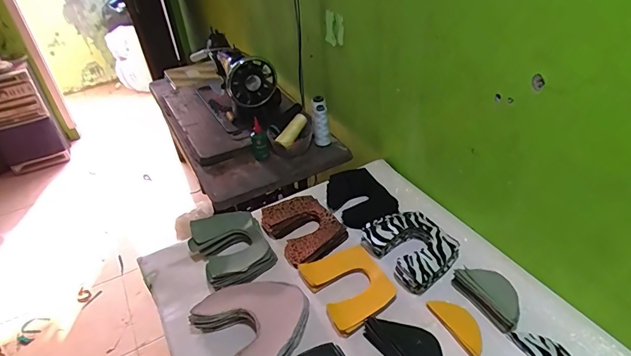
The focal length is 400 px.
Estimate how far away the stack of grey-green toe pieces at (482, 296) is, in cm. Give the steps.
Edge pixels: (454, 269), (516, 328)
Real size ≈ 14.0 cm
Size in pixels = √((516 − 454)² + (328 − 269)²) = 86 px
Distance = focal length × real size ÷ size in pixels = 400 × 14.0 ÷ 86 = 65.1 cm
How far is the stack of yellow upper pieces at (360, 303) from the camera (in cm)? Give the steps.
Edge pixels: (300, 264), (350, 334)
Real size ≈ 15.3 cm
Size in pixels = √((350 − 300)² + (334 − 264)²) = 86 px
Distance = focal length × real size ÷ size in pixels = 400 × 15.3 ÷ 86 = 71.2 cm
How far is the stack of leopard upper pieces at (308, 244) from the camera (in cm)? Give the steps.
Edge pixels: (282, 201), (324, 256)
Real size ≈ 14.6 cm
Size in pixels = √((324 − 282)² + (256 − 201)²) = 69 px
Distance = focal length × real size ÷ size in pixels = 400 × 14.6 ÷ 69 = 84.6 cm
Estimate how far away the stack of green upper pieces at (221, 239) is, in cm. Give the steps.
Edge pixels: (213, 215), (249, 282)
Real size ≈ 14.9 cm
Size in pixels = √((249 − 213)² + (282 − 215)²) = 76 px
Distance = focal length × real size ÷ size in pixels = 400 × 14.9 ÷ 76 = 78.4 cm
